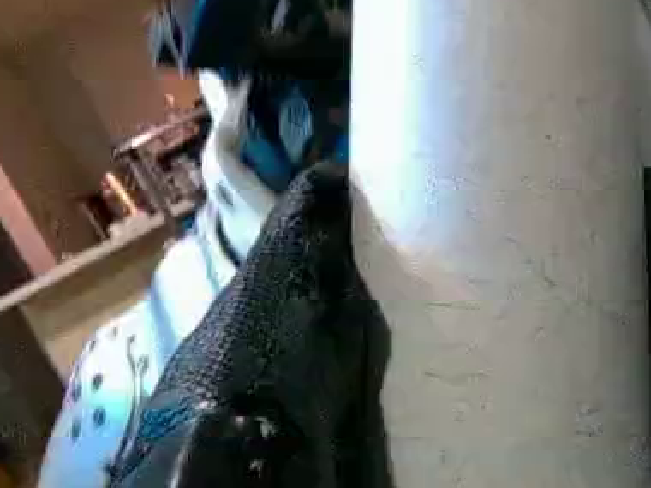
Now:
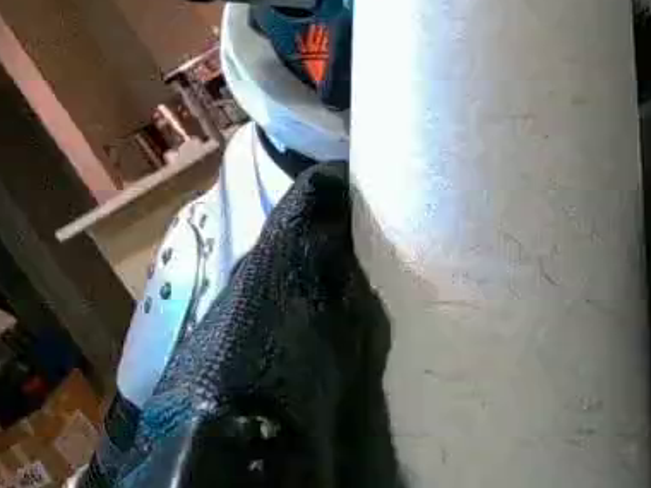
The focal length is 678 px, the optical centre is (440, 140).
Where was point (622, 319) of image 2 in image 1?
on the gripper
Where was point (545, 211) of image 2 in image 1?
moved
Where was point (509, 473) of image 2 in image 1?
moved
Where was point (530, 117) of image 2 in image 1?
moved
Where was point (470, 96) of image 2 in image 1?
moved
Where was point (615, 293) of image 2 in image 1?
on the gripper
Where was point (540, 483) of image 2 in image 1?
moved
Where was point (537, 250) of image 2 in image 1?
moved
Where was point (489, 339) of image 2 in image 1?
moved
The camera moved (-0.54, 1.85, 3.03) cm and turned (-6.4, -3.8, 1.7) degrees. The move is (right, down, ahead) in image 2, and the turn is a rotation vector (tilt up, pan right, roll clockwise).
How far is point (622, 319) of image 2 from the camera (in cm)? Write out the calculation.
Match in image 1: it moves with the camera, so can't triangulate
Estimated depth ≈ 8.1 cm
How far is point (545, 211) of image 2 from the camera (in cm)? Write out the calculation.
Match in image 1: it moved, so can't triangulate
Estimated depth ≈ 8.1 cm
